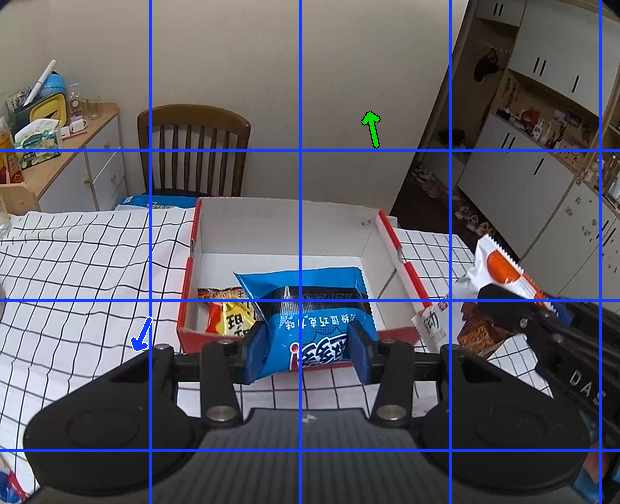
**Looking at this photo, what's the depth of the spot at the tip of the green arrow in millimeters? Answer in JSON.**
{"result_mm": 1058}

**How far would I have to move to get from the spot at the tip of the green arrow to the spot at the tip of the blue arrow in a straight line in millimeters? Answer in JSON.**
{"result_mm": 1127}

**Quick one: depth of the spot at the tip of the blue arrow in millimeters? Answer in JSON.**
{"result_mm": 305}

